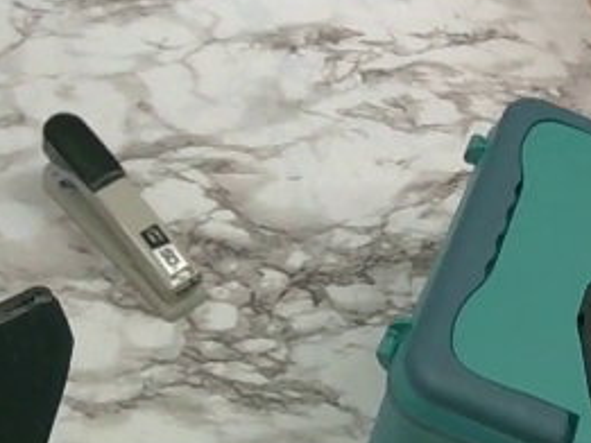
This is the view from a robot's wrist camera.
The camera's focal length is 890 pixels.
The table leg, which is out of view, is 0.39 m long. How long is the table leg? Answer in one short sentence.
The table leg is 0.39 m long.

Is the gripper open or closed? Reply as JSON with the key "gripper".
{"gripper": "open"}

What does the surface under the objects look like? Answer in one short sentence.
It is a white surface with a grey-brown marble pattern.

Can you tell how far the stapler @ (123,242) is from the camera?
around 22.1 inches

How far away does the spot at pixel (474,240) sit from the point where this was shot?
around 17.1 inches

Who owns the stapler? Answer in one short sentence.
I can't tell from the photo who owns the stapler.

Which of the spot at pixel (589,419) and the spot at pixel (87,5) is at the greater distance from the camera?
the spot at pixel (87,5)

